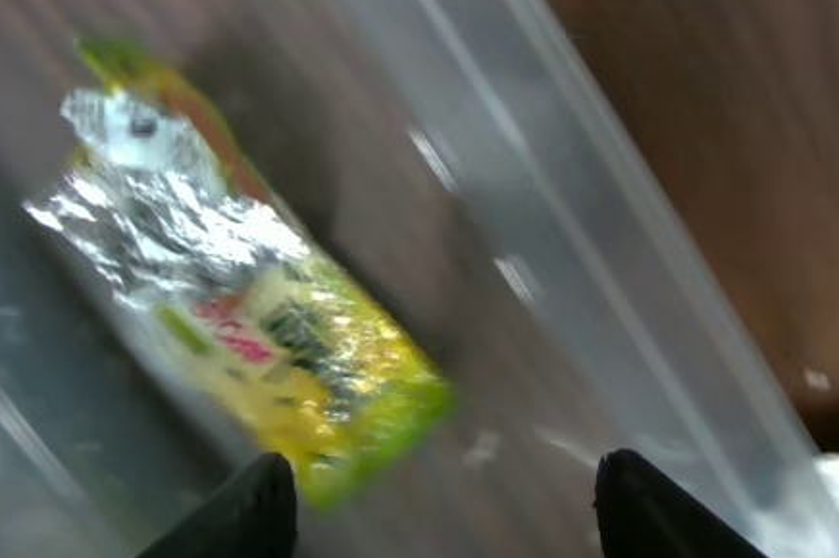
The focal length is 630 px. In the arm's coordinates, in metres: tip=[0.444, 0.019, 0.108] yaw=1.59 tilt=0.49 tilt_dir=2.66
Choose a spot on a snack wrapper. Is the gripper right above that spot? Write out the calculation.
Snack wrapper: at (285, 345)
Where the gripper would land: (367, 370)
Gap right in the image ≈ -0.023 m
Gap up in the image ≈ 0.007 m
Image right, in the arm's axes = (cos(yaw), sin(yaw)) = (cos(1.59), sin(1.59)) = (-0.019, 1.000)
Image up, in the arm's axes = (-sin(yaw), cos(yaw)) = (-1.000, -0.019)
Move = gap right × image right + gap up × image up = -0.023 × (-0.019, 1.000) + 0.007 × (-1.000, -0.019) = (-0.007, -0.023) m
Target = tip + move = (0.444, 0.019) + (-0.007, -0.023) = (0.437, -0.004) m
Length of the move = √((-0.007)² + (-0.023)²) = 0.024 m
Lined up (within 0.02 m)? 0.024 ≥ 0.02, so no
